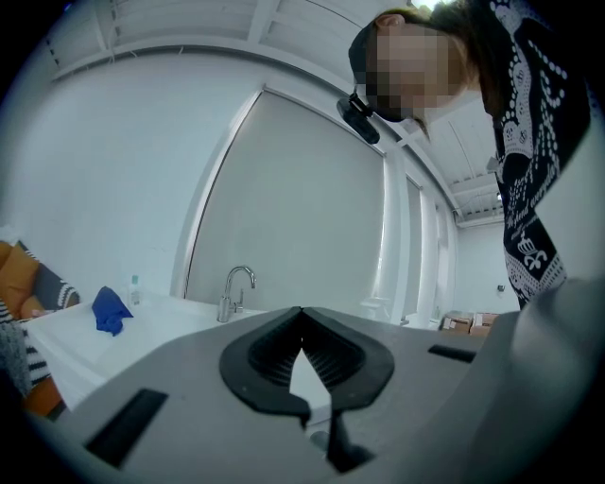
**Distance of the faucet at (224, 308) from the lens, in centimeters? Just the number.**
52.0

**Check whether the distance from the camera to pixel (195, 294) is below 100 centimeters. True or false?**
True.

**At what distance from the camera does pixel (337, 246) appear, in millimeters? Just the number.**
1094

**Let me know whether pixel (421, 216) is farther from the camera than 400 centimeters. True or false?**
False.

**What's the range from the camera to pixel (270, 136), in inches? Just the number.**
37.2

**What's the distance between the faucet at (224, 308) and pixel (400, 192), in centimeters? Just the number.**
181.5

